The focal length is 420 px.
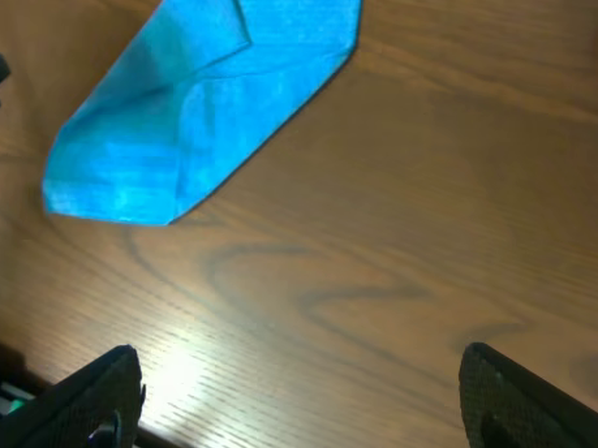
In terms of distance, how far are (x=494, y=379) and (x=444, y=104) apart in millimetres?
351

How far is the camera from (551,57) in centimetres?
37.8

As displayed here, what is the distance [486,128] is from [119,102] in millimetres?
359

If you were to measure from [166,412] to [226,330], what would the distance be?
9.2 centimetres

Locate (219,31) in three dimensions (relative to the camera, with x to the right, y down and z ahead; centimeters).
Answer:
(-8.1, -19.5, 42.6)

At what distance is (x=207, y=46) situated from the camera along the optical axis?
0.43m

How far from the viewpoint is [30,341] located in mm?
412

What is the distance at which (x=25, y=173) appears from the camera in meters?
0.44

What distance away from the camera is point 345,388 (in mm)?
362

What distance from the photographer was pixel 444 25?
1.305 ft

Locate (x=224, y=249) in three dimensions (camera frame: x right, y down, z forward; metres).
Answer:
(-0.070, 0.024, 0.396)

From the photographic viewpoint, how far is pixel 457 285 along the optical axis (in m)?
0.36

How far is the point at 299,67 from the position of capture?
407 mm

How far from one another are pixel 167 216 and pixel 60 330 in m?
0.15

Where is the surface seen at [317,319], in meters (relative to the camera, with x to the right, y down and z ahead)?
(0.016, 0.084, 0.374)

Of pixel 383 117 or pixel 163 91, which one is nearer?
pixel 383 117

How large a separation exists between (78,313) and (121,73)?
0.807ft

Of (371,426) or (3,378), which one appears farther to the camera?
(3,378)

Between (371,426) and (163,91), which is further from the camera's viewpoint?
(163,91)

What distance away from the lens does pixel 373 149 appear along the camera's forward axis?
39.0 centimetres

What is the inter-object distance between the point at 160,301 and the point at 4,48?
34.6 centimetres
